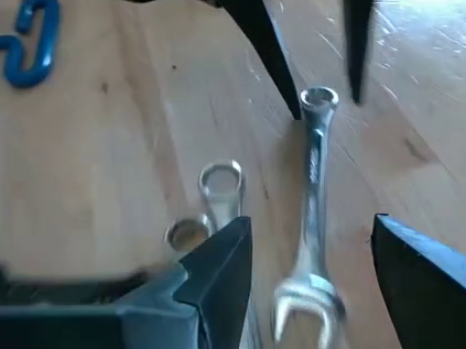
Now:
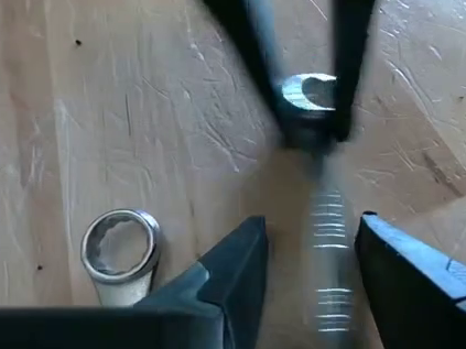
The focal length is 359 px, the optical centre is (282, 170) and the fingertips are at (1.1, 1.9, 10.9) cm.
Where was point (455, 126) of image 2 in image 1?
[427, 125]
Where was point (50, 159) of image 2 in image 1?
[164, 134]
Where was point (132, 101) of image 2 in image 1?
[214, 103]
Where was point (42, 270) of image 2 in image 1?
[168, 198]
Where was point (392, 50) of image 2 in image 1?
[384, 76]
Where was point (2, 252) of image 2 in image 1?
[145, 187]
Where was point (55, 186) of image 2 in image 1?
[170, 148]
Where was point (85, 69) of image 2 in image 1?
[181, 83]
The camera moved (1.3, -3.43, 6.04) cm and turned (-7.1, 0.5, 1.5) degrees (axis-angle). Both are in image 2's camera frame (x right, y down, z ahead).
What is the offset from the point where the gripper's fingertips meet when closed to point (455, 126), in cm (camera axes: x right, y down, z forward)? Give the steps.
Match in image 1: (427, 125)
Lens distortion: small
Without the rotation = (427, 125) rotated by (7.1, -0.5, -1.5) degrees = (425, 75)
Shift in y = 75 − 126 = -51 px
Pixels from centre = 75 − 170 = -95 px
Depth = (focal length × move down − pixels from centre × move ahead) ÷ shift = (359 × (-3.43) − (-95) × 6.04) ÷ (-51) = (-1231.37 − (-573.8)) ÷ (-51) = -657.57 ÷ (-51) = 12.9 cm
Right of the camera = (x − centre x) × depth ÷ focal length = (455 − 282) × 12.9 ÷ 359 = 6.2 cm
Down from the camera = (y − centre y) × depth ÷ focal length = (126 − 170) × 12.9 ÷ 359 = -1.6 cm
Offset = (right, down, depth) − fingertips = (6.2, -1.6, 12.9) − (1.1, 1.9, 10.9) = (5.1, -3.5, 2.0) cm
Between the fingers? no
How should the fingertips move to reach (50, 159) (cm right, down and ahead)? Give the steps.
Match in image 1: (164, 134)
Lens distortion: small
Without the rotation = (164, 134) rotated by (7.1, -0.5, -1.5) degrees = (157, 91)
Shift in x = 157 − 50 = 107 px
Pixels from centre = 157 − 282 = -125 px
Depth = (focal length × move right − pixels from centre × move ahead) ÷ shift = (359 × 1.3 − (-125) × 6.04) ÷ 107 = (466.7 − (-755)) ÷ 107 = 1221.7 ÷ 107 = 11.4 cm
Right of the camera = (x − centre x) × depth ÷ focal length = (50 − 282) × 11.4 ÷ 359 = -7.4 cm
Down from the camera = (y − centre y) × depth ÷ focal length = (159 − 170) × 11.4 ÷ 359 = -0.3 cm
Offset = (right, down, depth) − fingertips = (-7.4, -0.3, 11.4) − (1.1, 1.9, 10.9) = (-8.5, -2.2, 0.5) cm
Between the fingers? no
